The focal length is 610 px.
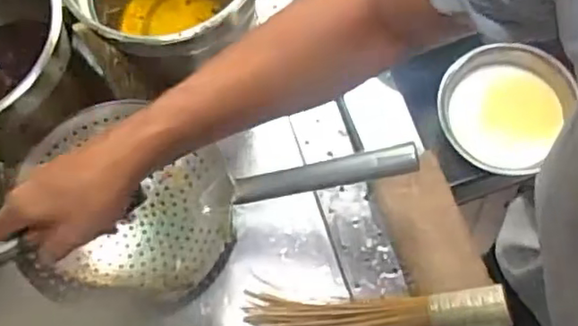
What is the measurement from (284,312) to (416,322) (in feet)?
0.488

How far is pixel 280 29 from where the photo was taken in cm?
46.3

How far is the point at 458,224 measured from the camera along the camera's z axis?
733 millimetres

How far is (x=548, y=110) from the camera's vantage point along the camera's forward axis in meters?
0.720

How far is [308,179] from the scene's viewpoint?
27.53 inches

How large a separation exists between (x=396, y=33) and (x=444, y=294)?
34.1 cm

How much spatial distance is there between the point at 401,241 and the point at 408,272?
38mm

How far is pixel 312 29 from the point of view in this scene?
0.458 m

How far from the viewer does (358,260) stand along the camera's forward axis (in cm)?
78.1

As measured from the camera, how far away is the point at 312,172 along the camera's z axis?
0.700 m

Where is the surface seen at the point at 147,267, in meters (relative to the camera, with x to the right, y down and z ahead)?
(-0.168, 0.124, 0.752)

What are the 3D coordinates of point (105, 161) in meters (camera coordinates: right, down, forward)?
(-0.138, -0.002, 0.472)

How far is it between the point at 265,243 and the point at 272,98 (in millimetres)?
352

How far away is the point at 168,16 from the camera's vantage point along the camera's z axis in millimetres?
821

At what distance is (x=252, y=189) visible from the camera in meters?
0.722

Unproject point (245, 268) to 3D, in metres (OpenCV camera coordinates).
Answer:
(-0.052, 0.131, 0.778)

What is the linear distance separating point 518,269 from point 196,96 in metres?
0.405
